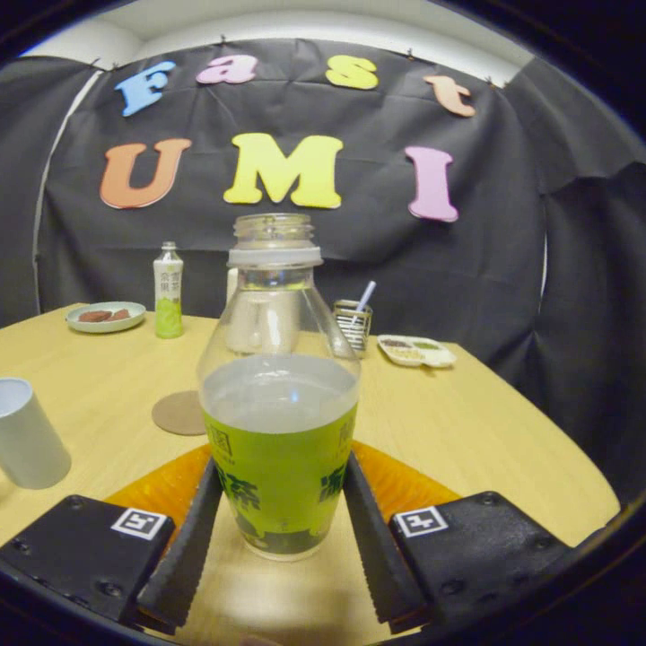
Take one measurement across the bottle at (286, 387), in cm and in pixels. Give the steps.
True size ≈ 5.6 cm
Edges: (199, 387), (358, 387)
Apparent size = 358 - 199 = 159 px
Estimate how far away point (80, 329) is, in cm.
50.1
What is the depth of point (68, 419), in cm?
23.9
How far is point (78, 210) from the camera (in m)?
0.720
